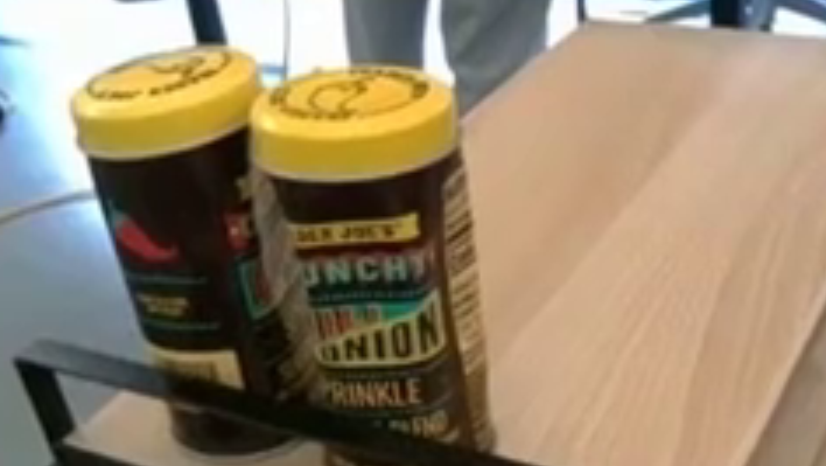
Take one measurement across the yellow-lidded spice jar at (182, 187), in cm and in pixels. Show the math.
Physical size ~ 8.8 cm
Endpoints: (159, 54), (217, 381)
Size in pixels = sqrt((217 - 159)**2 + (381 - 54)**2) = 332 px
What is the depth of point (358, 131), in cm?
25.1
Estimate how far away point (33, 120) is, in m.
3.031
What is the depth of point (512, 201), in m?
0.455
